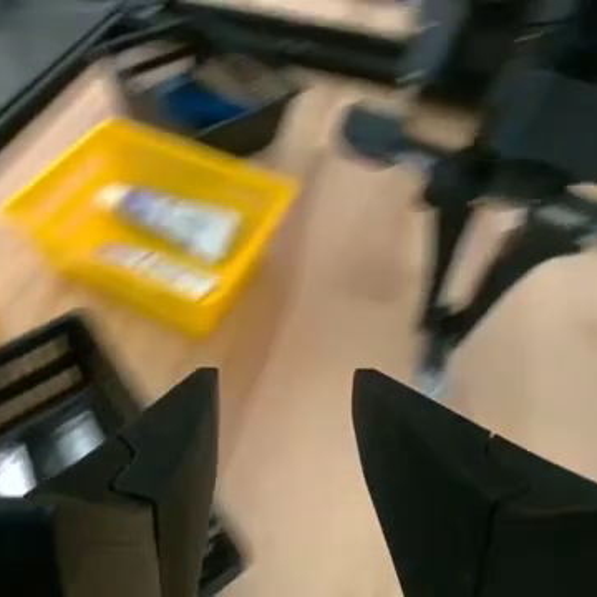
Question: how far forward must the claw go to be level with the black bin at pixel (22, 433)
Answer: 15.4 cm forward.

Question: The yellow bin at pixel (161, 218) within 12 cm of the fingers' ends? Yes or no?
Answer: No

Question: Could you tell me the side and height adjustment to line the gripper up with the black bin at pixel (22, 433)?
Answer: Jog 13.0 cm left and 11.2 cm down.

